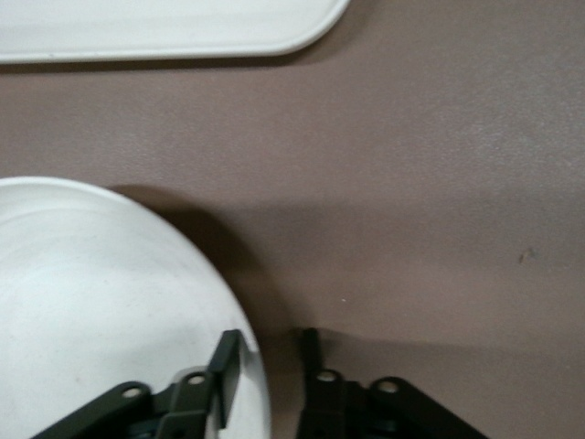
**So which is further, point (529,161) or point (99,148)? Use a full sentence.**
Of point (529,161) and point (99,148), the camera is farther from point (99,148).

**Identify the one closer to the camera: point (11,156) or point (446,161). Use a full sentence.**
Weighing point (11,156) against point (446,161) for camera distance, the nearer is point (446,161).

**I want to know how far point (515,115) is from the camera. In millimeters, please. Use a full sentence.**
The distance from the camera to point (515,115) is 130 millimeters.

**From the camera, how far is point (461,41), in millimeters? Use a full sentence.**
In camera coordinates, point (461,41) has a depth of 132 millimeters.

**distance camera point (557,334)
In millimeters, please. Use a full sentence.**
The depth at point (557,334) is 135 millimeters.

**What's the spatial distance between point (446,161) and point (461,41), in millimeters? Use a full sentence.**
A straight line from point (446,161) to point (461,41) would be 45 millimeters long.

